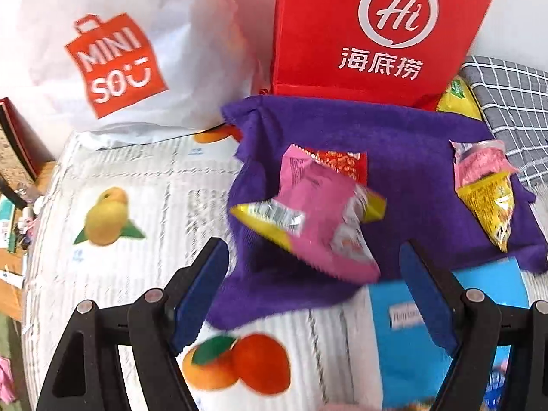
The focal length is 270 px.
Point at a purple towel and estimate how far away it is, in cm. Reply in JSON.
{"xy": [407, 146], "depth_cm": 31.2}
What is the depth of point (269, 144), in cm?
26.5
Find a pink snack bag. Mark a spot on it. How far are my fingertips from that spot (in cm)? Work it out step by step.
Where the fingertips would meet: at (312, 241), depth: about 13.1 cm
Pink snack bag: at (317, 214), depth: about 16.5 cm
Forward = object depth - fingertip depth = 16.5 - 13.1 = 3.4 cm
Right of the fingertips: about 0.3 cm
Down from the fingertips: about -0.8 cm
Distance = sqrt(forward^2 + right^2 + down^2) = sqrt(3.4^2 + 0.3^2 + (-0.8)^2) = 3.5 cm
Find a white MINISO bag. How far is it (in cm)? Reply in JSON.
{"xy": [130, 37], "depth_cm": 15.3}
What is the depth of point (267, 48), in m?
0.334
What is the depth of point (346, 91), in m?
0.292
